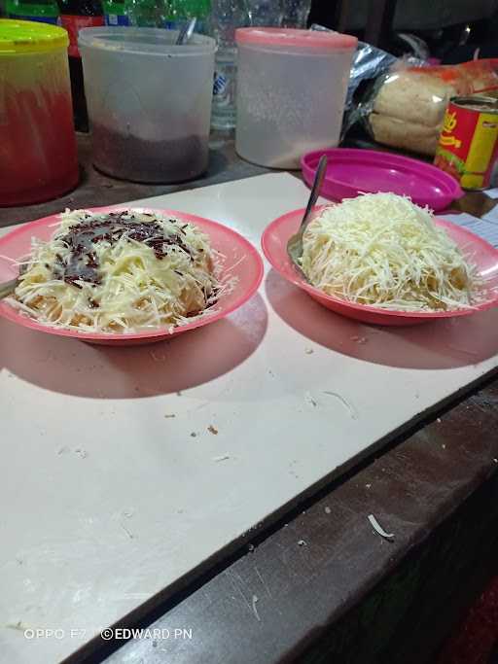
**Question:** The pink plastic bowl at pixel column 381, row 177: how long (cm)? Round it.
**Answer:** 19 cm

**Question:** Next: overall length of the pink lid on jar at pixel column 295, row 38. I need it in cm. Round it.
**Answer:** 14 cm

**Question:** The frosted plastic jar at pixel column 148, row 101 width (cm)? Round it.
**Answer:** 14 cm

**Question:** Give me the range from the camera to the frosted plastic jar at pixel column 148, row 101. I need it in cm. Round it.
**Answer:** 83 cm

